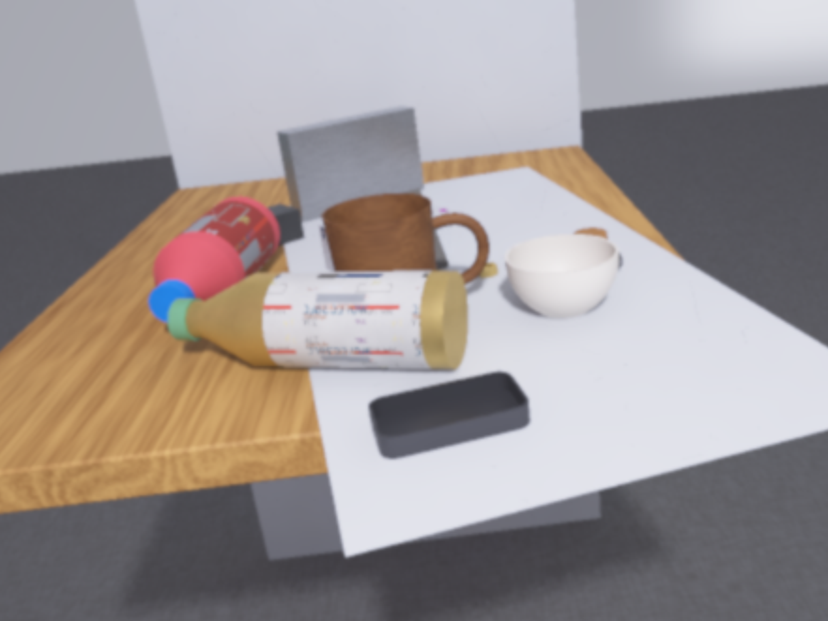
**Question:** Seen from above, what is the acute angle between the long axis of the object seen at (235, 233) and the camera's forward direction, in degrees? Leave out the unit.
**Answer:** 10

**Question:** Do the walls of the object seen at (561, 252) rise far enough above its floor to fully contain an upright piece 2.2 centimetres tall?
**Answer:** yes

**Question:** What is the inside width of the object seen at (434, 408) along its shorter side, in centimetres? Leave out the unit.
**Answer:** 4.5

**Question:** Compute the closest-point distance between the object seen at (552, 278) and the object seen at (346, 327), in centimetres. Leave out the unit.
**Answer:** 4.2

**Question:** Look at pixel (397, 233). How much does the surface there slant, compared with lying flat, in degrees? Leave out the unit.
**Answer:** 87

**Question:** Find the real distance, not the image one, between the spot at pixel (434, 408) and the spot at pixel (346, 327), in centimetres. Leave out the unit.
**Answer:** 7.9

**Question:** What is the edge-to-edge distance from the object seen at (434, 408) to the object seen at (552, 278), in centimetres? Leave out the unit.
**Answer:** 8.9

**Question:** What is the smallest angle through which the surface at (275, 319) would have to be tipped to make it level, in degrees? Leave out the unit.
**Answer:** 66

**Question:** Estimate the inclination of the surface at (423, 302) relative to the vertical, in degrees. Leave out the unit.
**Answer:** 44

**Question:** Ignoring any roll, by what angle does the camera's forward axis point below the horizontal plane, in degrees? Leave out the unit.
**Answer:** 23

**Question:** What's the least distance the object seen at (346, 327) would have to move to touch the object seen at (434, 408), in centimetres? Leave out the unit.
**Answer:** 2.1

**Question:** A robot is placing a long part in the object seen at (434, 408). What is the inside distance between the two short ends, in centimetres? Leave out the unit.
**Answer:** 8.4

